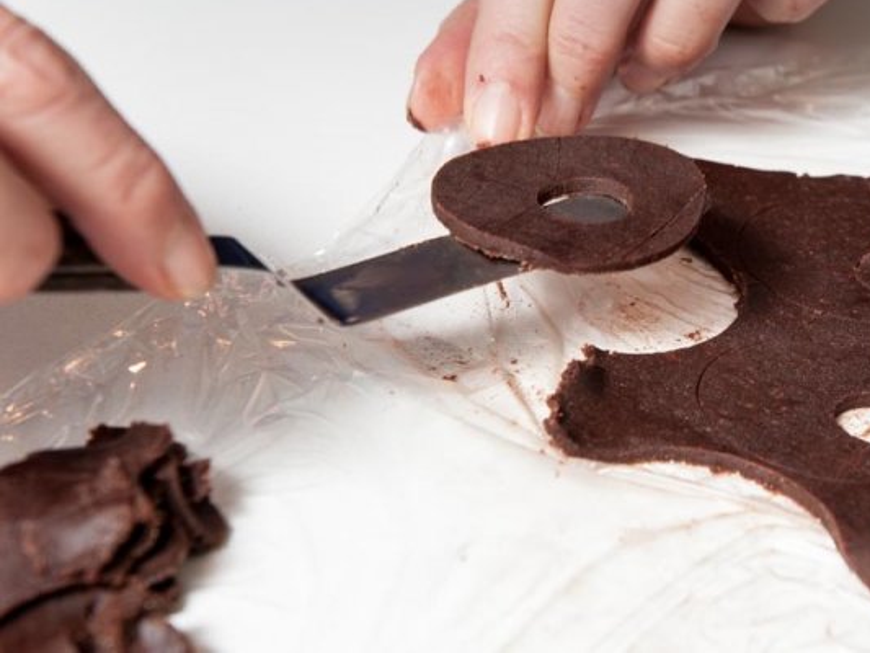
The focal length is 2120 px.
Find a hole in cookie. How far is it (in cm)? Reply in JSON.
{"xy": [586, 201], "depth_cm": 41.7}
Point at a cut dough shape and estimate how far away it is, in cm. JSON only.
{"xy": [841, 358], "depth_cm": 40.5}
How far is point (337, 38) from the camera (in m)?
0.548
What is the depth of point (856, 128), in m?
0.504
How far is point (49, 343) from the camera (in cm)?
40.8
